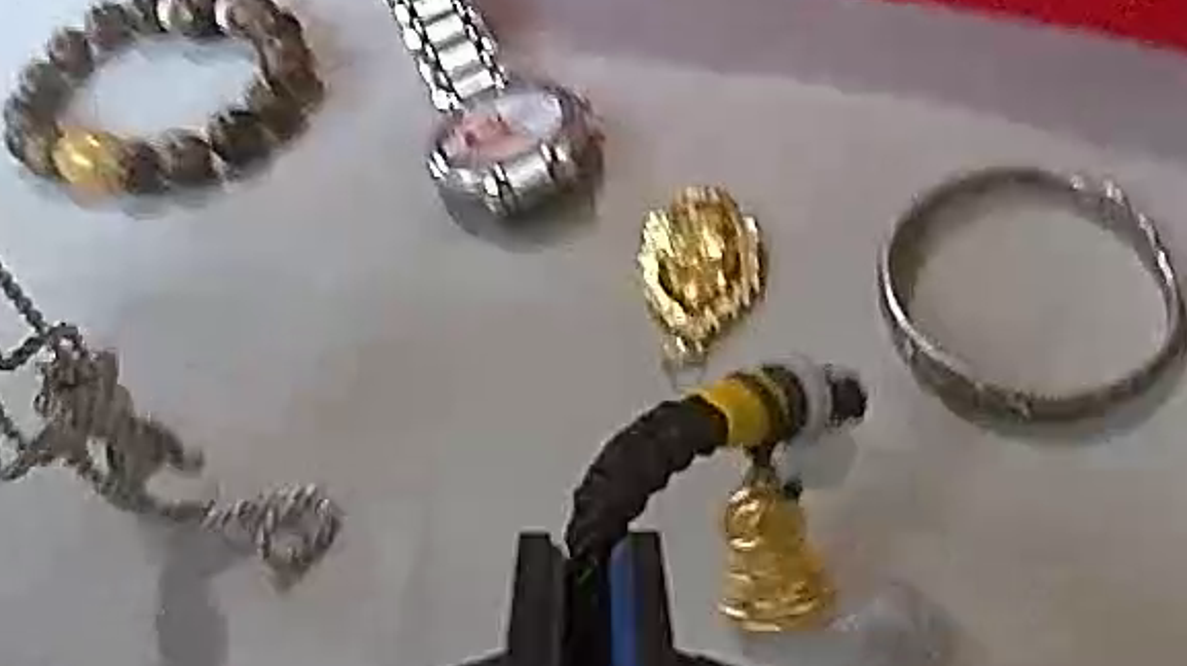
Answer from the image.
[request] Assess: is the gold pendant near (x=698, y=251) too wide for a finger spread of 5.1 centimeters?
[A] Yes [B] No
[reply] B
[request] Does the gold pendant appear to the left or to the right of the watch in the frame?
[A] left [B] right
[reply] B
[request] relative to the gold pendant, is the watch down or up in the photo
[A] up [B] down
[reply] A
